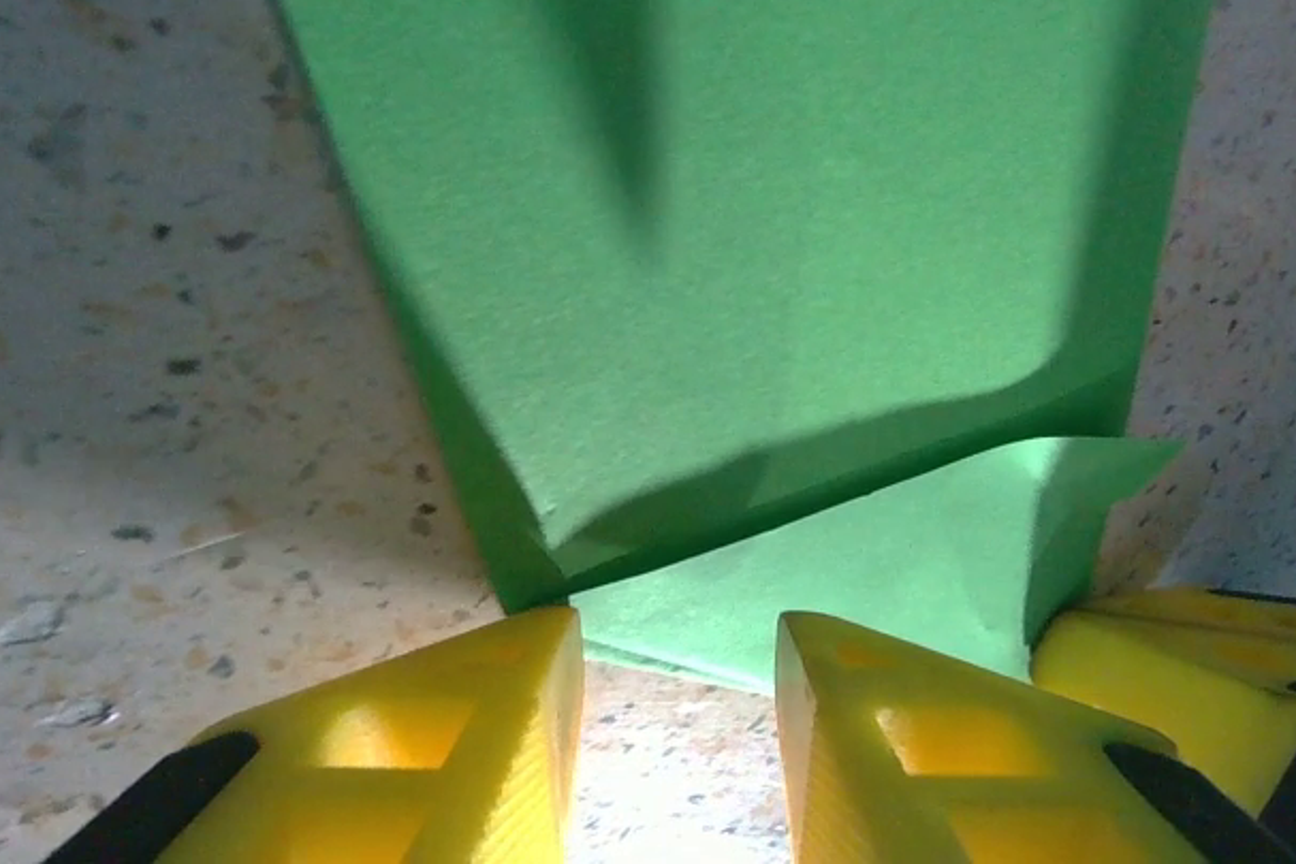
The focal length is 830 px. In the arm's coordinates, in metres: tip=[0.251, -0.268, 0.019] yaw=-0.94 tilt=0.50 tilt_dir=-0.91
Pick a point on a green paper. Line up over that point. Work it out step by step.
Green paper: at (759, 154)
Spot straight below the gripper: (644, 610)
Offset right in the image ≈ 0.014 m
Offset up in the image ≈ 0.053 m
Image right, in the arm's axes = (cos(yaw), sin(yaw)) = (cos(-0.94), sin(-0.94)) = (0.590, -0.808)
Image up, in the arm's axes = (-sin(yaw), cos(yaw)) = (0.808, 0.590)
Move = offset right × image right + offset up × image up = 0.014 × (0.590, -0.808) + 0.053 × (0.808, 0.590) = (0.051, 0.020) m
Goal = tip + move = (0.251, -0.268) + (0.051, 0.020) = (0.302, -0.248) m
Distance to move = √(0.051² + 0.020²) = 0.055 m
Lined up already (within 0.02 m)? 0.055 ≥ 0.02, so no
